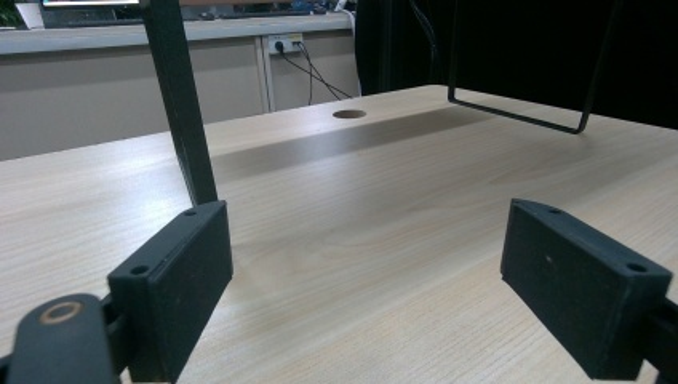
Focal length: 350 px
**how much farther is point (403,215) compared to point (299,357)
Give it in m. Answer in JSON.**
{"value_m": 0.125}

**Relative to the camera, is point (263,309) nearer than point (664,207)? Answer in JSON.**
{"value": true}

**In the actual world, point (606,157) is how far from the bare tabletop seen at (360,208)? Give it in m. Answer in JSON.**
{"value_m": 0.303}

